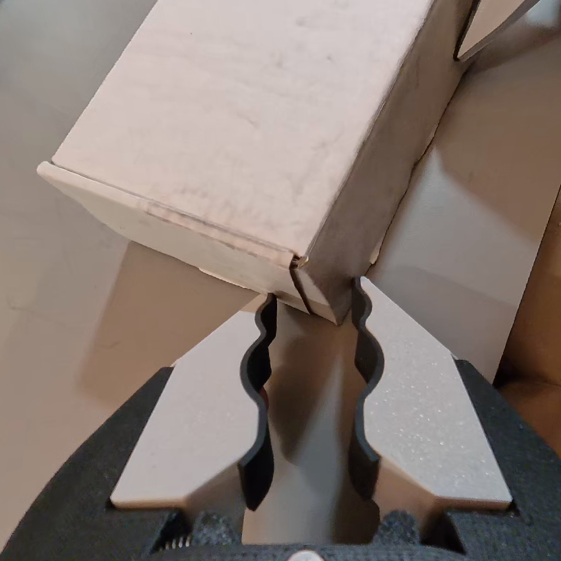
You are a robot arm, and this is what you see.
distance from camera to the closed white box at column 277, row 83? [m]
That's 0.136m.

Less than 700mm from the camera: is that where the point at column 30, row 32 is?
yes

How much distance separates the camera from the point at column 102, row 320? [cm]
Close to 18.2cm.

